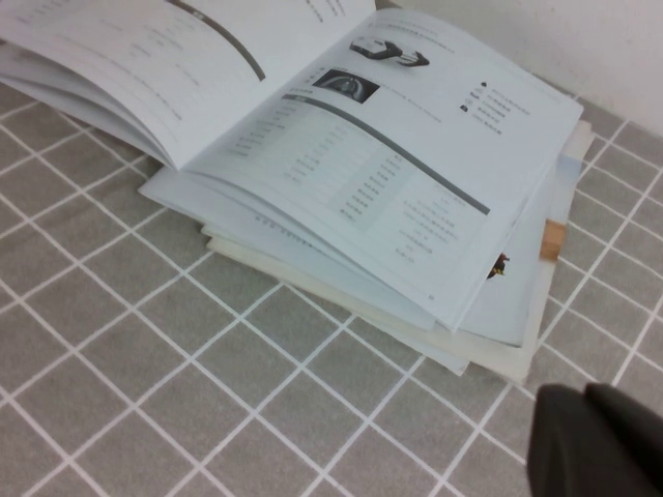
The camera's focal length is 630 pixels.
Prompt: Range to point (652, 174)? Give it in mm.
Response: 524

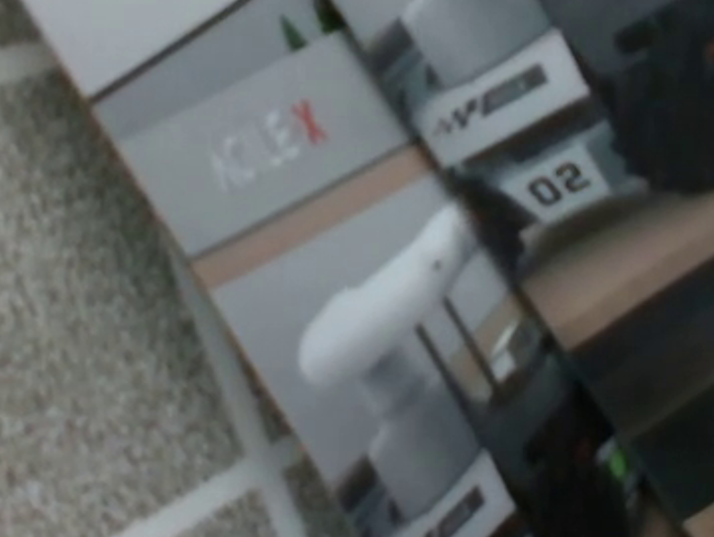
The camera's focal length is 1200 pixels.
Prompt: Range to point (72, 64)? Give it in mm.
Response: 80

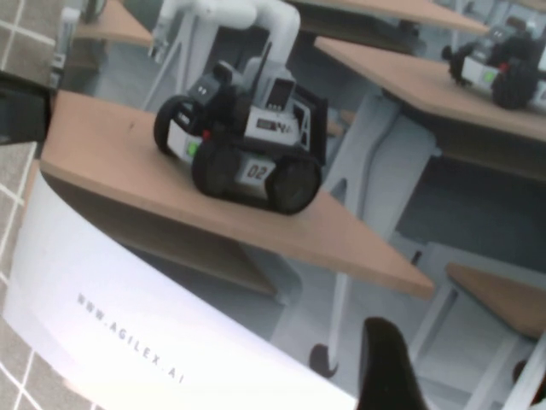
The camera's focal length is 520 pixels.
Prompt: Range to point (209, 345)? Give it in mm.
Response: 162

